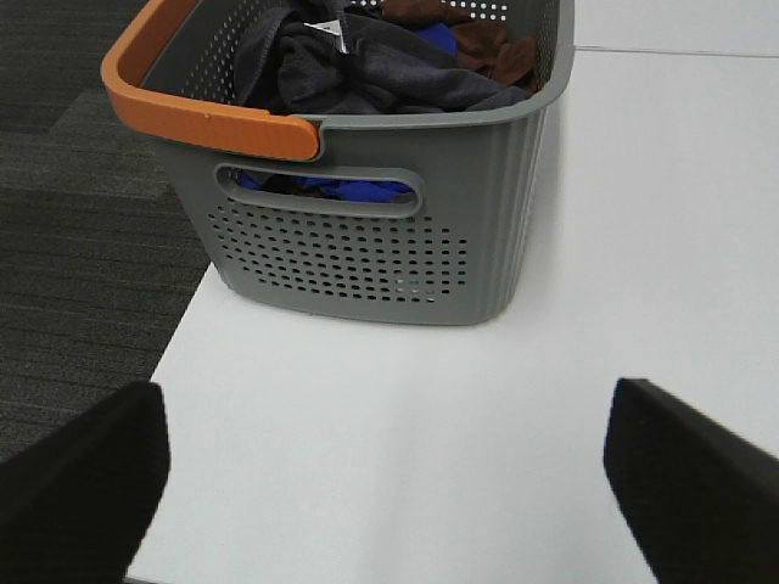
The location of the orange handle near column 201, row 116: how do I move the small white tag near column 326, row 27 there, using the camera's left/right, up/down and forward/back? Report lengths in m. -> left: 0.05, down: 0.09, back: 0.12
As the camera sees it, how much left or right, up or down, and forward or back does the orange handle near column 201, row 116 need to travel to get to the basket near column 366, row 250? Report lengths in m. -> right: 0.08, down: 0.07, forward: 0.07
